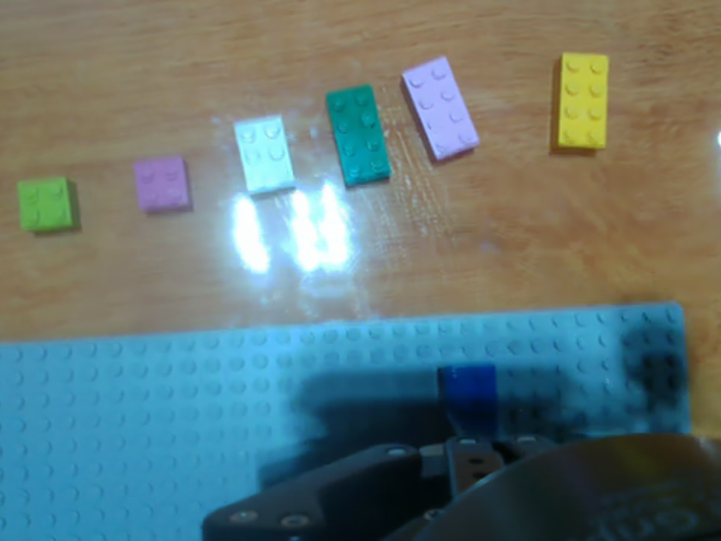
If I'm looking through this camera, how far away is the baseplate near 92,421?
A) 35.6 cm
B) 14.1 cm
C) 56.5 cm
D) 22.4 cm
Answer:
D
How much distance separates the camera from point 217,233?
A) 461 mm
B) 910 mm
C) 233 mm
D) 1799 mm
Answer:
C
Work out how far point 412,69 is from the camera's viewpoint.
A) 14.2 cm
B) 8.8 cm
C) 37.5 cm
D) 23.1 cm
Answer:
D
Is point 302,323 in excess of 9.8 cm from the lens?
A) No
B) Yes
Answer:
B
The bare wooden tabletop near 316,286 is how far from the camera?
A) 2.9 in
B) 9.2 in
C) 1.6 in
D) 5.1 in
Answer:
B
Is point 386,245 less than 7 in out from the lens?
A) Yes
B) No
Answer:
B
